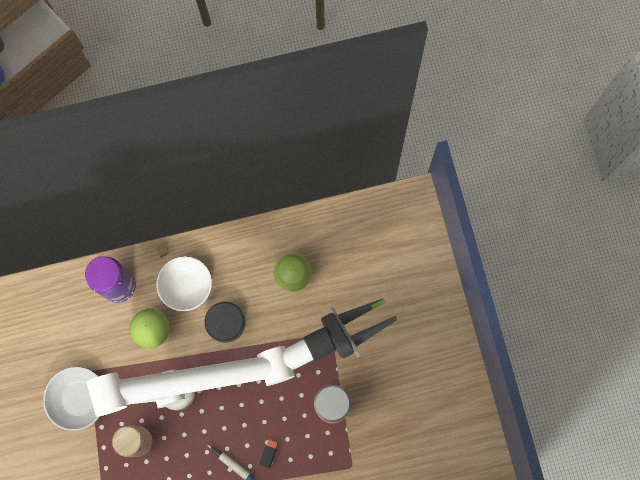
**I'd like the distance from the camera to the bowl at column 70, row 399. In metres, please.**
Close to 2.04 m.

**Where along the depth axis is the plug at column 268, row 454, counting from the camera? In metres, please.**
About 2.00 m from the camera.

**Find the distance between the marker at column 232, row 464 and the camera. In metres, please.**
It's roughly 2.00 m from the lens.

**Distance, the plug at column 268, row 454 to the can at column 332, row 404? In metres, please.**
Somewhere around 0.19 m.

**Report the point-to-point distance between the bowl at column 70, row 399 and the marker at column 232, row 464. In metres, please.**
Close to 0.37 m.

**Estimate the camera's range to pixel column 454, row 99. In metres, please.**
Around 3.16 m.

**Given pixel column 544, row 385 and the can at column 332, row 404, return the one closer to the camera.**
The can at column 332, row 404 is in front.

